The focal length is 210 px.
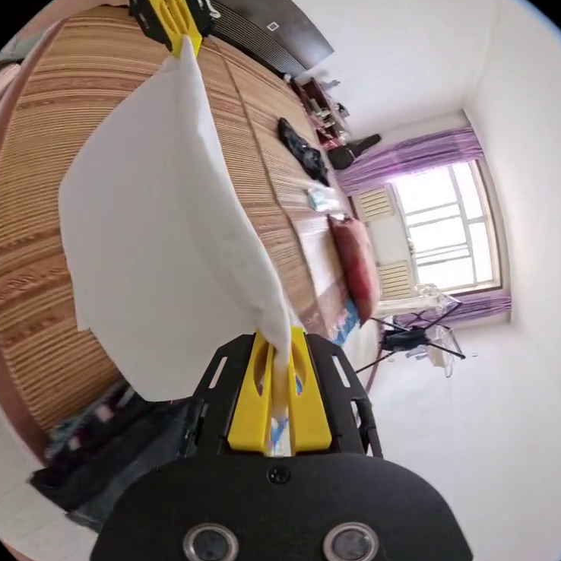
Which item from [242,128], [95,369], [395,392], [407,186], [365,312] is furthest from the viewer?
[407,186]

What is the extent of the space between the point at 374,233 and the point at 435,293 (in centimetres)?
158.6

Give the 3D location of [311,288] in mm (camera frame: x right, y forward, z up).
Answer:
(128, 886, -32)

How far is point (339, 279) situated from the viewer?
3.761ft

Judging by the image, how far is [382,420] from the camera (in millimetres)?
1994

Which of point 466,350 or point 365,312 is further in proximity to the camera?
point 466,350

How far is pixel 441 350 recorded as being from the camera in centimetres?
199.2

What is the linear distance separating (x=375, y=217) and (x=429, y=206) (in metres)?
1.03

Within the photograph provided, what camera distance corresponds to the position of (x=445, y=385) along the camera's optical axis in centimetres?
205.4

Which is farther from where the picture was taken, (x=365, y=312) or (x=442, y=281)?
(x=442, y=281)

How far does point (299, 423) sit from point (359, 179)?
4171 millimetres

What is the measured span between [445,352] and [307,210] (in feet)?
7.65

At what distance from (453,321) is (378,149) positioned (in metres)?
3.31

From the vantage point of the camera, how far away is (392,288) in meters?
3.75

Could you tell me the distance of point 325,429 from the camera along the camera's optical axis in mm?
57

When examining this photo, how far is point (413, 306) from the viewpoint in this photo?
8.435 ft

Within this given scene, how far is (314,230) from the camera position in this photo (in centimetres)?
104.2

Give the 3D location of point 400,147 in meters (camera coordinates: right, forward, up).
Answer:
(2.006, 2.973, 2.325)

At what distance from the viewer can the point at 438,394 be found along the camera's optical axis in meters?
1.98

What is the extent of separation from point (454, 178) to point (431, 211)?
0.76m

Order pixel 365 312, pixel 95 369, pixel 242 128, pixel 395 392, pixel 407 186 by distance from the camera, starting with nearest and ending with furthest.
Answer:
1. pixel 95 369
2. pixel 242 128
3. pixel 365 312
4. pixel 395 392
5. pixel 407 186

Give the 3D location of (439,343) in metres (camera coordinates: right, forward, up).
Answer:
(2.000, 2.169, -0.743)

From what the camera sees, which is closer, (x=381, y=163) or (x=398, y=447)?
(x=398, y=447)
